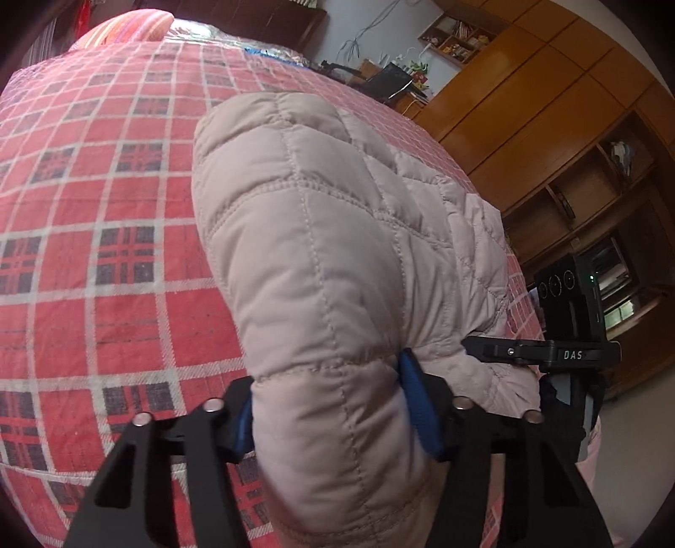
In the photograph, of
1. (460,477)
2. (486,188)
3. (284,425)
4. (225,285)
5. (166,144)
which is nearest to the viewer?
(460,477)

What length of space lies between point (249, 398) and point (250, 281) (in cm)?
3.9

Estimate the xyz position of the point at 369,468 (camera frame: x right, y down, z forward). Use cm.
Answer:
(1.0, 5.9, 6.7)

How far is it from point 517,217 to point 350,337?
182.8cm

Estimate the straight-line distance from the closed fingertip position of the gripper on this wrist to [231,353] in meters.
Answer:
0.060

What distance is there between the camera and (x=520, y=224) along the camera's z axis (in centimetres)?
137.3

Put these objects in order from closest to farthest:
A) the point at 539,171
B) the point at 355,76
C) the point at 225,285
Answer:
the point at 225,285 < the point at 539,171 < the point at 355,76

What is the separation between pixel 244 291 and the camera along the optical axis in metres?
0.079

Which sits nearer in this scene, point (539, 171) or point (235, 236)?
point (235, 236)

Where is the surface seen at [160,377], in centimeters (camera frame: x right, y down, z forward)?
(-9.3, 4.8, 10.4)

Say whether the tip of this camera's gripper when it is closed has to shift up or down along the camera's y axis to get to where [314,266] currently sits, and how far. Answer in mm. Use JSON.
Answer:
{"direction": "up", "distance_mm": 41}

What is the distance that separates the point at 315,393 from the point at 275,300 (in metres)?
0.030

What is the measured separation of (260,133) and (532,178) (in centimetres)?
169.7

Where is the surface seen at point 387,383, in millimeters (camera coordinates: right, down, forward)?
(18, 35, 86)

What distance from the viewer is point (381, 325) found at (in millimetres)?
94

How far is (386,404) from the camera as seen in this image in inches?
3.17

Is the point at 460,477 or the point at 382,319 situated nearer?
the point at 460,477

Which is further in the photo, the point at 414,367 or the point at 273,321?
the point at 414,367

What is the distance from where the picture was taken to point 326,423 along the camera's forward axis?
67mm

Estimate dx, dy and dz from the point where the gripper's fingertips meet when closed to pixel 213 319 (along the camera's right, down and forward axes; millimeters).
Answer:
(-72, -15, 5)

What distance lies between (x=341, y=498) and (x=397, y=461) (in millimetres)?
23

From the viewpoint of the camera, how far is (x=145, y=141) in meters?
0.151

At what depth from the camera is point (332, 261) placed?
3.30 inches

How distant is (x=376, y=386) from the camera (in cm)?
8.0

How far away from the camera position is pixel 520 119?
106.2 cm

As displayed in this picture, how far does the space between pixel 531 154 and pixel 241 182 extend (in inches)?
69.28

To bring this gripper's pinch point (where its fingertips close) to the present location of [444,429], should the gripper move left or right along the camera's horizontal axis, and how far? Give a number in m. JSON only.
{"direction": "right", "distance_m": 0.033}
